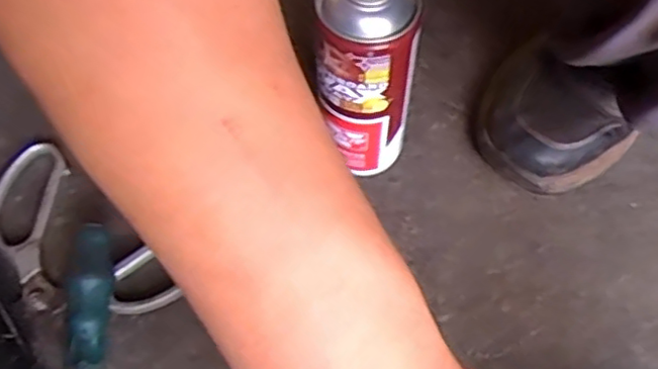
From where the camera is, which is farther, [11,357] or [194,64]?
[11,357]

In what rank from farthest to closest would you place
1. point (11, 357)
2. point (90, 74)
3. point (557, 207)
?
1. point (557, 207)
2. point (11, 357)
3. point (90, 74)

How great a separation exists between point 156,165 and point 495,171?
0.339 m

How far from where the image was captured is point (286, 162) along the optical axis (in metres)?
0.203

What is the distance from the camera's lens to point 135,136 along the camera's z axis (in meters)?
0.192

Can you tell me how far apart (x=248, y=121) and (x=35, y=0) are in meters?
0.070

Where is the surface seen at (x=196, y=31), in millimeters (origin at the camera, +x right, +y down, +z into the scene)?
(-40, -46, 197)

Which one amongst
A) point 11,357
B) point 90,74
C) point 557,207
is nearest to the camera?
point 90,74

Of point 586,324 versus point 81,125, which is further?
point 586,324

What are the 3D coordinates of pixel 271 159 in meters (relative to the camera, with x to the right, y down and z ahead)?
(-0.018, -0.008, 0.200)

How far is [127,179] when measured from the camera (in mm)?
198

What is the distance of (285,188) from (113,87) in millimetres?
58

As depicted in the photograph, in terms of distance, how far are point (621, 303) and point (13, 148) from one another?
1.579 ft

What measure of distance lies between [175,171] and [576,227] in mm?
363

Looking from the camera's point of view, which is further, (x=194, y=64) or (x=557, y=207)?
(x=557, y=207)

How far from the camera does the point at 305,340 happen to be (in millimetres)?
196

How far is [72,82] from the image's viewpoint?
194mm

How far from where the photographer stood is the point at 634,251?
46.4cm

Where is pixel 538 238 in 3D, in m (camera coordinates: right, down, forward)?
(0.154, 0.039, 0.469)

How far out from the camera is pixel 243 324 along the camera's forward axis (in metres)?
0.199

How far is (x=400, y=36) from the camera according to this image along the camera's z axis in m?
0.370

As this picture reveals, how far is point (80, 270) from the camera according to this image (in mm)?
433

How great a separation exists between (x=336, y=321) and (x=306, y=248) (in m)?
0.024
